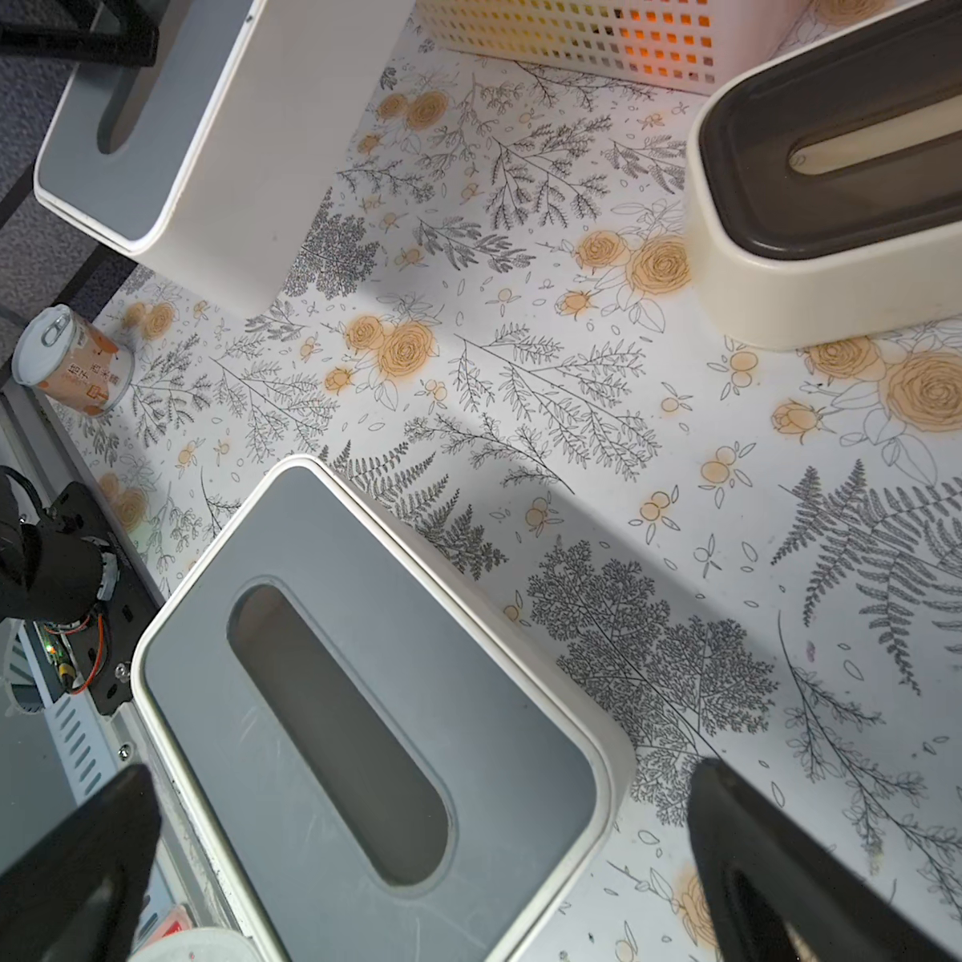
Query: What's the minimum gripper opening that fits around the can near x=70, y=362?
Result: 0.067 meters
